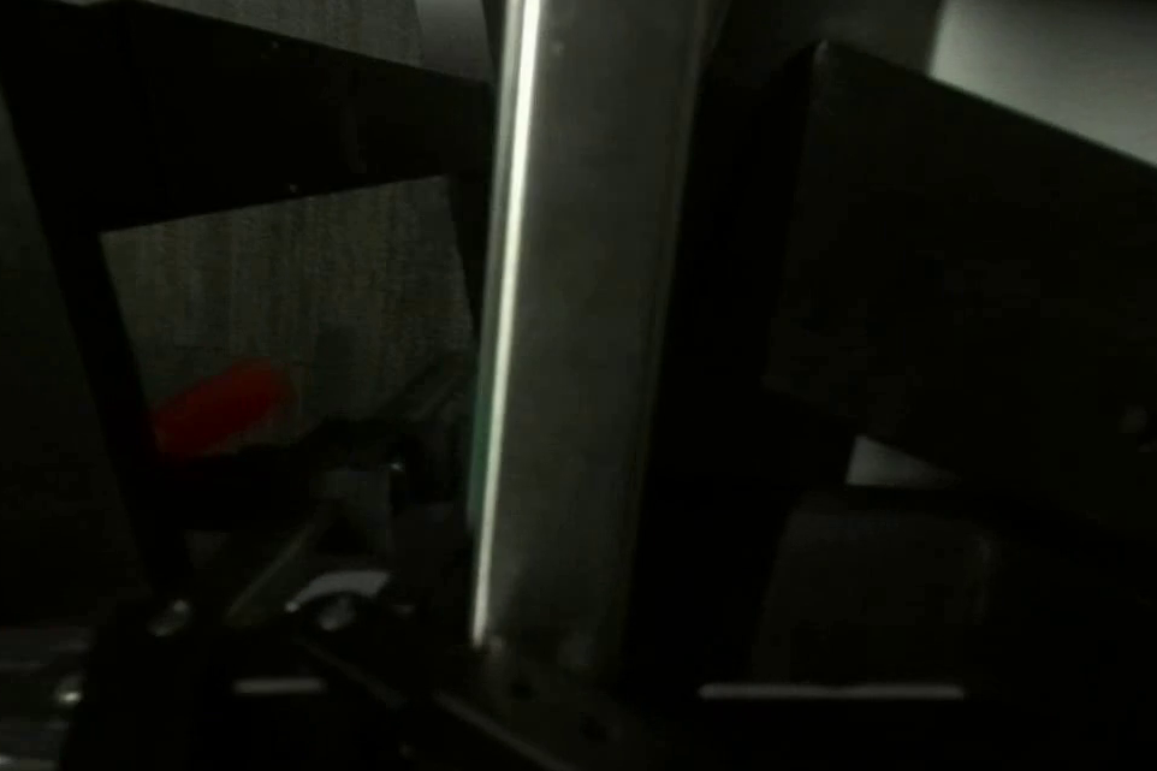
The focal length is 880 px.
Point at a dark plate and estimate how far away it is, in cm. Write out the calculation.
Position in the image: (1054, 282)
Edge pixels: (991, 477), (1117, 154)
Apparent size = sqrt((1117 - 991)**2 + (477 - 154)**2) = 347 px
Physical size ~ 4.5 cm
Depth = focal length * physical size / apparent size = 880 * 4.5 / 347 = 11.4 cm
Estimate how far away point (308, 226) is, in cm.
102.0
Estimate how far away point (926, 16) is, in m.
0.145
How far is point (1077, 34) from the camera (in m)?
0.142
